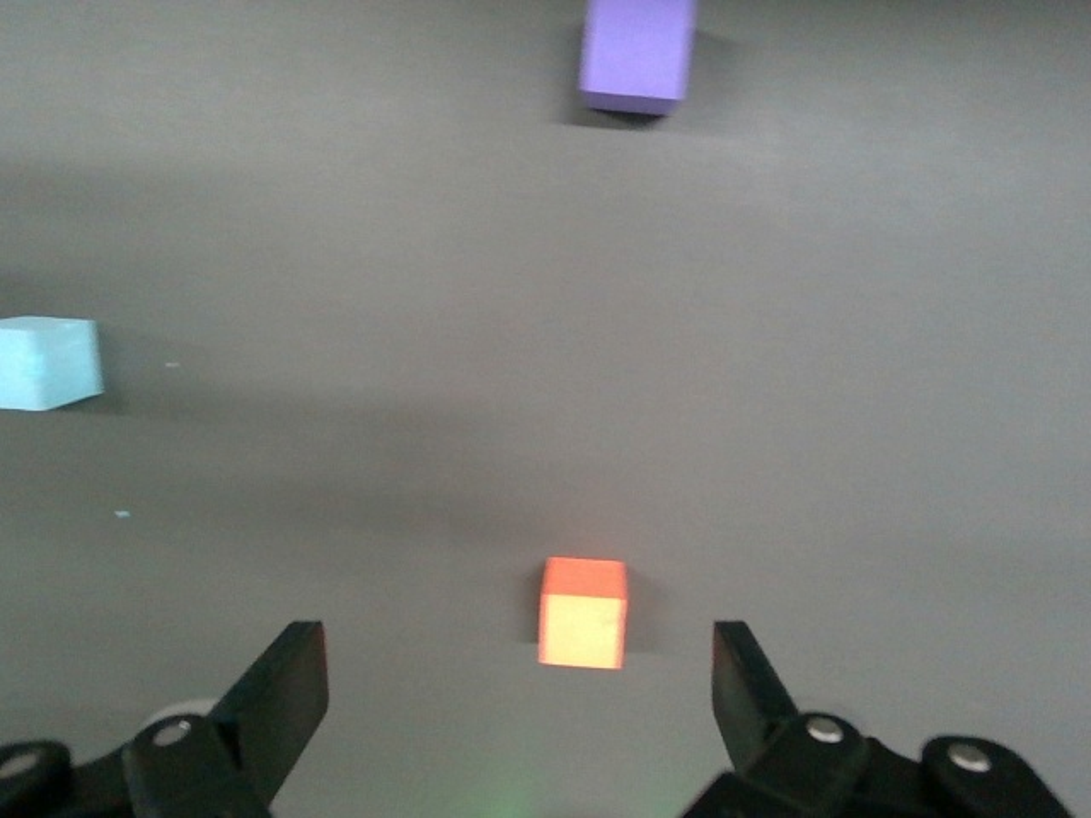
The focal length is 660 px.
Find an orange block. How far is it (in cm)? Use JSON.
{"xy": [583, 612], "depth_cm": 50.8}
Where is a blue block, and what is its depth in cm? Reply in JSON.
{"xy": [50, 363], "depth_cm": 50.3}
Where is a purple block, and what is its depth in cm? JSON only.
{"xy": [636, 51], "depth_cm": 40.5}
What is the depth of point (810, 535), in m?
0.542
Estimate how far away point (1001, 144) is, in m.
0.459
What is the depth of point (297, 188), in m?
0.498
